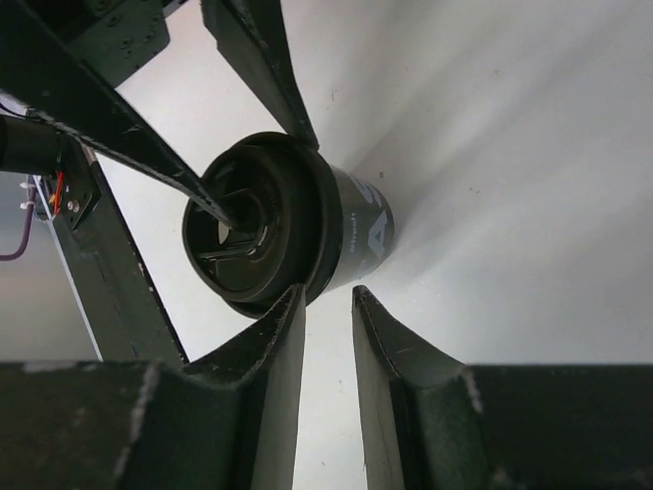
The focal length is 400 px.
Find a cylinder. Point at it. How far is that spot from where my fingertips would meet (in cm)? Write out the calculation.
Where the fingertips would meet: at (327, 292), depth: about 14.9 cm
Cylinder: at (316, 227), depth: about 17.1 cm
Forward = object depth - fingertip depth = 17.1 - 14.9 = 2.2 cm
Right of the fingertips: about -0.5 cm
Down from the fingertips: about -2.6 cm
Straight-line distance = sqrt(forward^2 + right^2 + down^2) = sqrt(2.2^2 + (-0.5)^2 + (-2.6)^2) = 3.4 cm
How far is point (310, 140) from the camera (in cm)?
18.8
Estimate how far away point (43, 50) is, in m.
0.104
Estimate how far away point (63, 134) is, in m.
0.469
